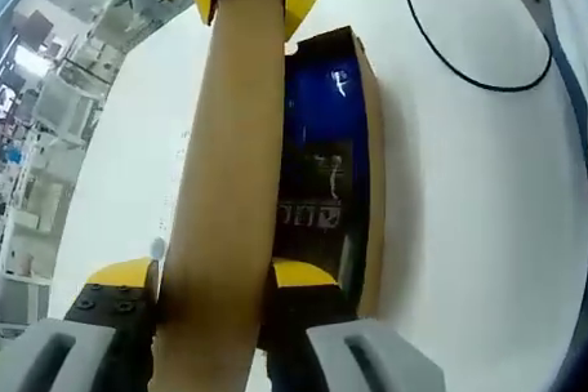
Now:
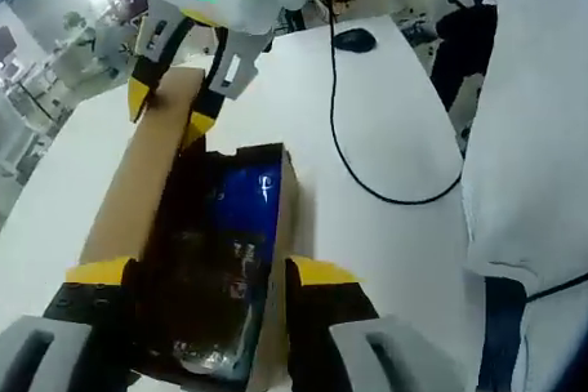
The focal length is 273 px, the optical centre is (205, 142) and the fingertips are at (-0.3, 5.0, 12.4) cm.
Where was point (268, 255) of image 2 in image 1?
[363, 166]
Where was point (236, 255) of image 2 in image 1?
[321, 172]
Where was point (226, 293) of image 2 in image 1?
[314, 224]
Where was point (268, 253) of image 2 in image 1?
[362, 163]
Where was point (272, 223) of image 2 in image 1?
[360, 125]
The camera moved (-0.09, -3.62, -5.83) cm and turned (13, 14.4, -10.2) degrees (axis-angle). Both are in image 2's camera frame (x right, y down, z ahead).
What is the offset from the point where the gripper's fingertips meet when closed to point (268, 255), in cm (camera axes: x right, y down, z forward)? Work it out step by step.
Match in image 1: (363, 166)
Lens distortion: too large to triangulate
Depth ≈ 26.5 cm
Right of the camera ≈ 6.7 cm
Down from the camera ≈ 11.9 cm
Offset = (right, down, depth) − fingertips = (6.7, 11.9, 26.5) − (-0.3, 5.0, 12.4) = (7.0, 6.9, 14.1) cm
Would the fingertips close on that exact spot? no
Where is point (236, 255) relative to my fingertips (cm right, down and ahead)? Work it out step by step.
Match in image 1: (321, 172)
Lens distortion: small
Corrected for the turn = (321, 172) rotated by (-13, -14.4, 10.2) degrees = (238, 247)
Disparity in y = 247 − 255 = -8 px, too small to triangulate
Depth ≈ 28.0 cm
Right of the camera ≈ 3.4 cm
Down from the camera ≈ 12.4 cm
Offset = (right, down, depth) − fingertips = (3.4, 12.4, 28.0) − (-0.3, 5.0, 12.4) = (3.7, 7.4, 15.6) cm
Would the fingertips close on that exact spot? no
